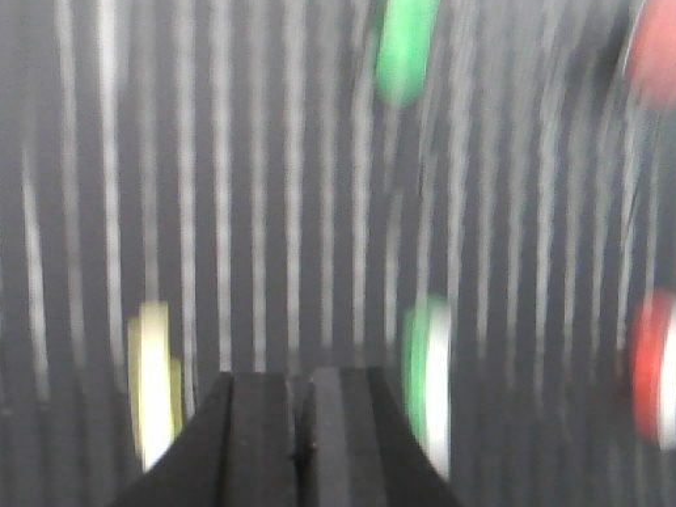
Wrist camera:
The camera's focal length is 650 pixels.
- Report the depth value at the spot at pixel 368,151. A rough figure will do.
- It's about 12 inches away.
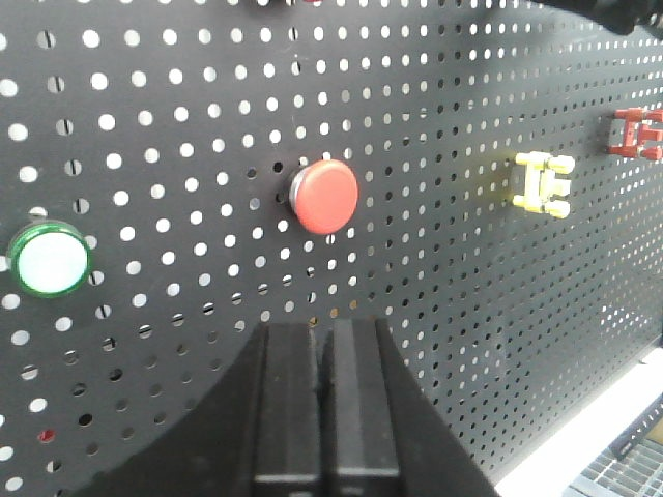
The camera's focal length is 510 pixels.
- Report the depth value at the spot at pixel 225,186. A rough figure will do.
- It's about 10 inches away.
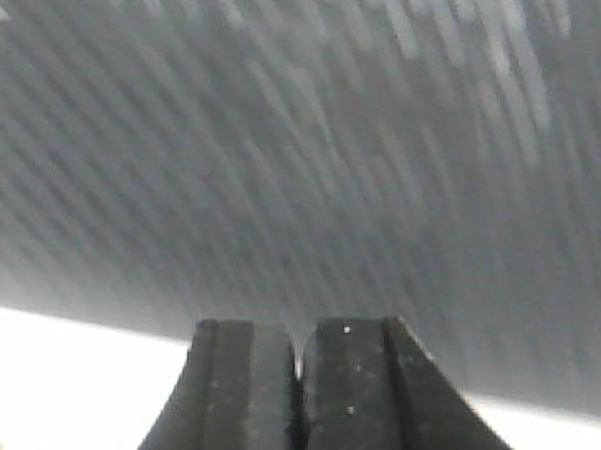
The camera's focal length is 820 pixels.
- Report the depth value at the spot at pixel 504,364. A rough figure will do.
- It's about 12 inches away.
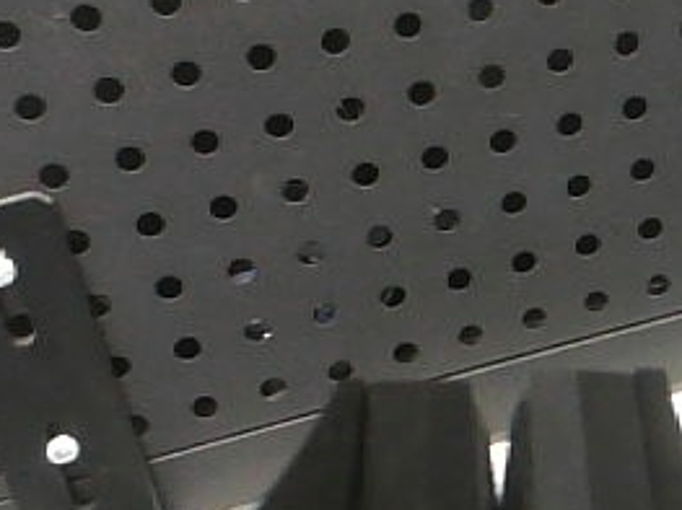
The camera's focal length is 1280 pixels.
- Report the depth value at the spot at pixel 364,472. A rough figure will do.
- It's about 4 inches away.
